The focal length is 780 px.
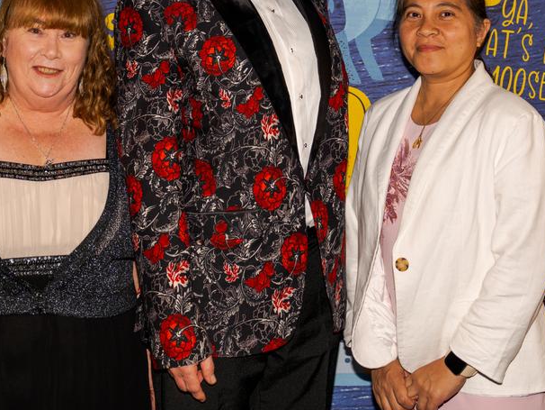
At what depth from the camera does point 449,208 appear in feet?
6.48

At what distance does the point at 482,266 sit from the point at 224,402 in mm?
729

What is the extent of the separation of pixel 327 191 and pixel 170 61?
0.54 m

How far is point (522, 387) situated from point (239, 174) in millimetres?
882

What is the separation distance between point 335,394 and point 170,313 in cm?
122

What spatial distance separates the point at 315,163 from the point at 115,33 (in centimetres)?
61

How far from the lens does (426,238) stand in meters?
1.98

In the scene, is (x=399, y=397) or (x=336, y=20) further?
(x=336, y=20)

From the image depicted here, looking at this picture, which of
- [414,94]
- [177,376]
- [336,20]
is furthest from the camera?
[336,20]

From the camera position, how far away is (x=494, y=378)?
1927 mm

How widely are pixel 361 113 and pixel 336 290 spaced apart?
91 centimetres

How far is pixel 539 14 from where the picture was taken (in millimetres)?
2773

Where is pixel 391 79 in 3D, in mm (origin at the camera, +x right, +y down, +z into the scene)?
(433, -454, 2805)

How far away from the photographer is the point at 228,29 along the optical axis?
1881 millimetres

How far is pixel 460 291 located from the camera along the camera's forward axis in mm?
1983

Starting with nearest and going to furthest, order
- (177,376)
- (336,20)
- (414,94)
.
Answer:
(177,376) → (414,94) → (336,20)

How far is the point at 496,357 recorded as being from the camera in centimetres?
192

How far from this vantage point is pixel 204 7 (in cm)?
188

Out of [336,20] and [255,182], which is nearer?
[255,182]

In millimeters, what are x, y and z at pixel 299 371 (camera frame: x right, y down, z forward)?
(69, 433, 2056)

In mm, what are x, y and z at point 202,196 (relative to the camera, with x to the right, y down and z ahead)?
(-169, -20, 1882)

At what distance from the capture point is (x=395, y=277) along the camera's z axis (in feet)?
6.61

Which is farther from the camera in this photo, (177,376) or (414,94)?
(414,94)
